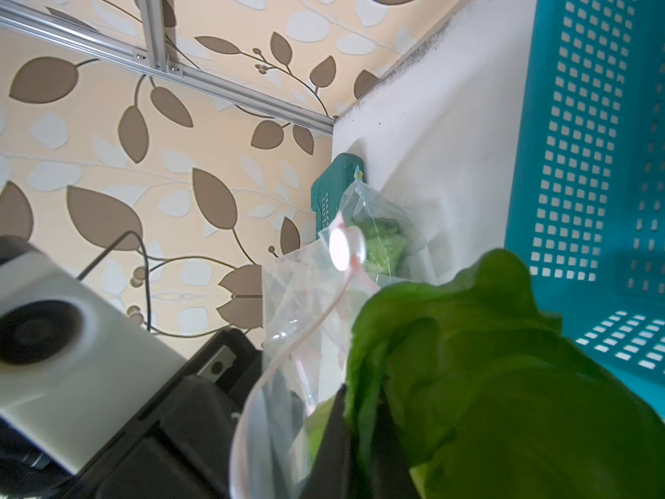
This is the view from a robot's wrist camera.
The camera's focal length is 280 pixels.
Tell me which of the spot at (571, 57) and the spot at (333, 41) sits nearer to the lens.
Checking the spot at (571, 57) against the spot at (333, 41), the one with less depth is the spot at (571, 57).

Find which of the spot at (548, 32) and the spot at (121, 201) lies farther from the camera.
Between the spot at (548, 32) and the spot at (121, 201), the greater distance from the camera belongs to the spot at (121, 201).

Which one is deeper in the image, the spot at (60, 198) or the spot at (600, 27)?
Looking at the spot at (600, 27) and the spot at (60, 198), the one further back is the spot at (60, 198).

